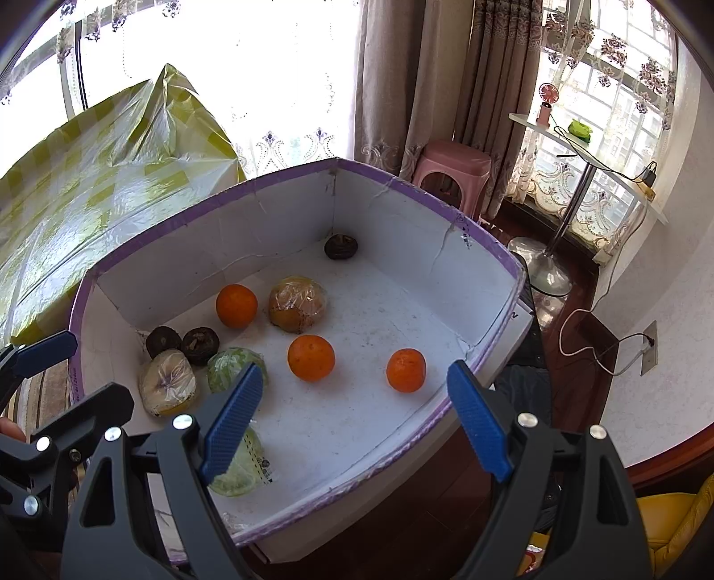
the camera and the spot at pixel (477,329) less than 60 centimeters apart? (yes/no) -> yes
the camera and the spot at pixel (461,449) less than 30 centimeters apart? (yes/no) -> no
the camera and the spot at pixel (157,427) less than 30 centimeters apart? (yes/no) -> yes
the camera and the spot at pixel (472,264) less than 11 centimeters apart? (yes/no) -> no
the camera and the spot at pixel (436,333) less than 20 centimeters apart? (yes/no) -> no
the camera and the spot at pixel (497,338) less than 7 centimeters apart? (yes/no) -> no
